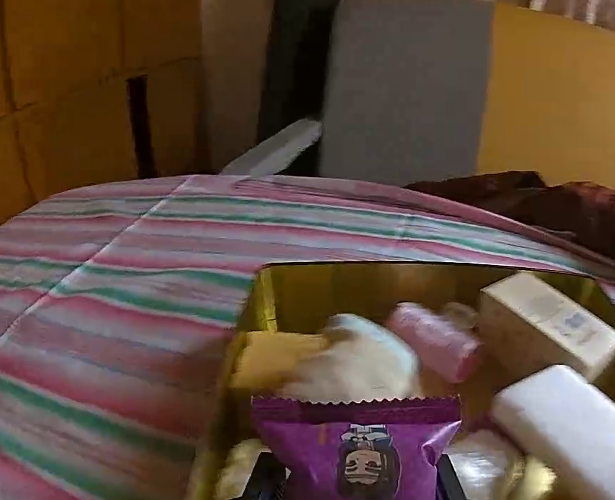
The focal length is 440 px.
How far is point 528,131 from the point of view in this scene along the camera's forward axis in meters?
0.893

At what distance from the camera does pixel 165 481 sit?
22.3cm

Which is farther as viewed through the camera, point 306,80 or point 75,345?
point 306,80

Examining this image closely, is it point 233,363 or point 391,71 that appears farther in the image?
point 391,71

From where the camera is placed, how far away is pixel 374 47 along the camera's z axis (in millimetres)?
981

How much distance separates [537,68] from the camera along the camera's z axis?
2.811ft

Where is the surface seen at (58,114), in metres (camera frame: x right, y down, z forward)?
(-0.557, -0.334, 0.847)

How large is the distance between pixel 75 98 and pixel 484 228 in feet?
2.998

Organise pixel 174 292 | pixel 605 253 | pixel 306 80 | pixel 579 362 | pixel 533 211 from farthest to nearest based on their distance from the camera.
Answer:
pixel 306 80
pixel 533 211
pixel 605 253
pixel 174 292
pixel 579 362

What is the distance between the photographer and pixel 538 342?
0.258m

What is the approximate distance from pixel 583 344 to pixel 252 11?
1374mm

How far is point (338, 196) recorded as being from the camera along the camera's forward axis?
0.583 metres

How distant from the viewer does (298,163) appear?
1.113 metres

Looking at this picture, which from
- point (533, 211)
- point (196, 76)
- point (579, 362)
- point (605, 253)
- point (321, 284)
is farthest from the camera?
point (196, 76)

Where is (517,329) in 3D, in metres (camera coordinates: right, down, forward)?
(0.144, 0.050, 0.273)

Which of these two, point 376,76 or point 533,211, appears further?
point 376,76

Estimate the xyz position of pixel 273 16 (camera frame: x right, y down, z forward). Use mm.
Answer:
(-107, -668, 1118)

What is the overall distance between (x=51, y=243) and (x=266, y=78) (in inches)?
32.40

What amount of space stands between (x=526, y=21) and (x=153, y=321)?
1.007 meters

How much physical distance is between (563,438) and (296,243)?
34.2 centimetres

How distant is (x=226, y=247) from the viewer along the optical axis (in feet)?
1.545

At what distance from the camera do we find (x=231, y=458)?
20.6cm

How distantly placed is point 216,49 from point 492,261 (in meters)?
1.259
